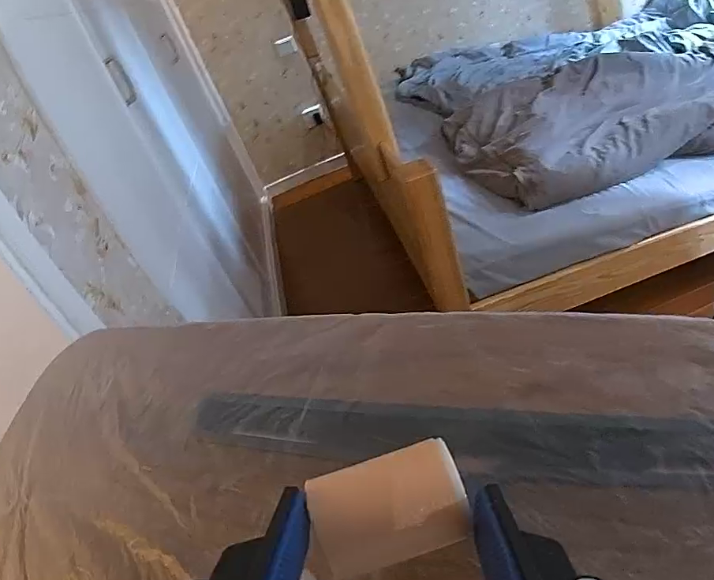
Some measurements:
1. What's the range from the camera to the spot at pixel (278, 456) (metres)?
0.196
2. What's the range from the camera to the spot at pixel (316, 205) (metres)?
2.259
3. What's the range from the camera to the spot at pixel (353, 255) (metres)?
1.807
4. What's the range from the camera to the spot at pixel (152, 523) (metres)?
0.191
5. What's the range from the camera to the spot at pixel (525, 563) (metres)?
0.077
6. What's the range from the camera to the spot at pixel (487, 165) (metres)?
1.114
